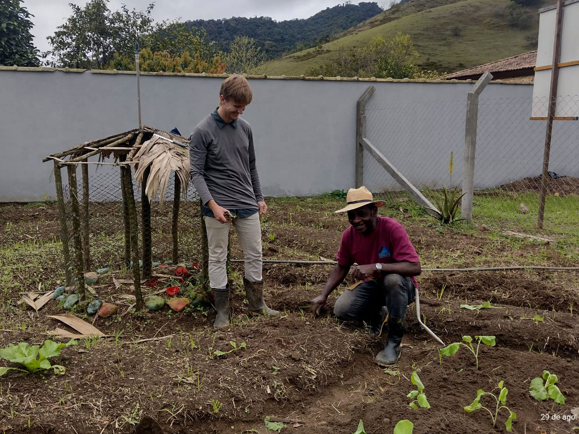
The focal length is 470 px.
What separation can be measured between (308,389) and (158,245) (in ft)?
10.1

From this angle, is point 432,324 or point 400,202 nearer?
point 432,324

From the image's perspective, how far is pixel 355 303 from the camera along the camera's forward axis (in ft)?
11.5

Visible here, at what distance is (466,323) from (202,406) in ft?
6.65

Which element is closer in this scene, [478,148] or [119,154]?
[119,154]

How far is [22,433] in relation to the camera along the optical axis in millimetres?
2269

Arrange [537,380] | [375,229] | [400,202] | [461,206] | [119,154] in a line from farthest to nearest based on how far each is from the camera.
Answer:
[400,202], [461,206], [119,154], [375,229], [537,380]

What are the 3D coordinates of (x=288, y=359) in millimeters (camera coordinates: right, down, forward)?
(-9, 910, 3017)

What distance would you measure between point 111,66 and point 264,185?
8656 mm

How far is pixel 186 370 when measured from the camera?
284 centimetres

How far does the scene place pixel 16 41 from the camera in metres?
11.2

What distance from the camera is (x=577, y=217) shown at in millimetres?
8050

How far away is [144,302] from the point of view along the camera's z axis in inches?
151

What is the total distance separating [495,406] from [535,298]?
6.17 ft

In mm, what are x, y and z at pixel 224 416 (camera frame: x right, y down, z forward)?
(-353, 1080, 2534)

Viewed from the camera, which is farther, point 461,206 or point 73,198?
point 461,206

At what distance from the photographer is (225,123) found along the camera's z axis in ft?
11.1

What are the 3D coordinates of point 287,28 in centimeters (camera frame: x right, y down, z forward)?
(-28, -2188, 5471)

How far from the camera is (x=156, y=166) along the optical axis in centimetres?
346

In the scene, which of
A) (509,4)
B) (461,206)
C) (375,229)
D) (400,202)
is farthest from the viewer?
(509,4)

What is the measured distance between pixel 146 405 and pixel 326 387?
108 cm

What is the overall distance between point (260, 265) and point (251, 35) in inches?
1832

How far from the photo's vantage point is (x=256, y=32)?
47.9 metres
